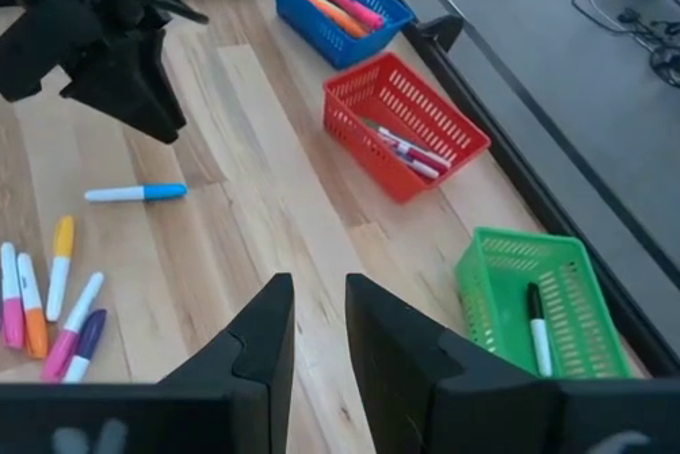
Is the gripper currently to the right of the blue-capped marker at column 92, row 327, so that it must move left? yep
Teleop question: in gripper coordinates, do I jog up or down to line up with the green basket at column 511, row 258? Move the gripper down.
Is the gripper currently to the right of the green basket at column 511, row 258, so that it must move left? nope
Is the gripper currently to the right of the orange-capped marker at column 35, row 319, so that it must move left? yep
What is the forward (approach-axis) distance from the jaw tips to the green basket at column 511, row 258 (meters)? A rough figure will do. 0.28 m in the pointing direction.
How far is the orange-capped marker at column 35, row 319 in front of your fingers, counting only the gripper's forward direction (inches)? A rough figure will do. I'd say 7 in.
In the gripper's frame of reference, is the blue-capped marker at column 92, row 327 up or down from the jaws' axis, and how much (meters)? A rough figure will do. You'd move 0.14 m down.
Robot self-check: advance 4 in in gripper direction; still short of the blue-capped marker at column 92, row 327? yep
